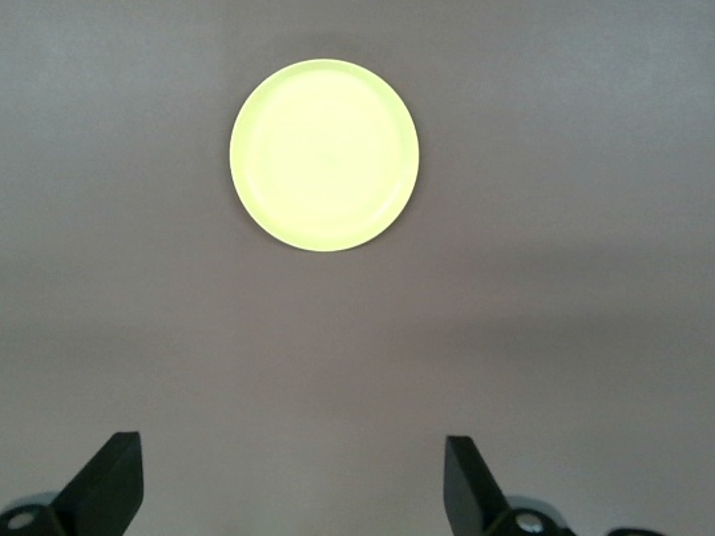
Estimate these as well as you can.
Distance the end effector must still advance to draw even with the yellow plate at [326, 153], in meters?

0.37 meters

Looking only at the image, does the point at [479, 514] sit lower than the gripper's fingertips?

yes

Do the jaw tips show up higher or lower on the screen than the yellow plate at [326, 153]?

lower

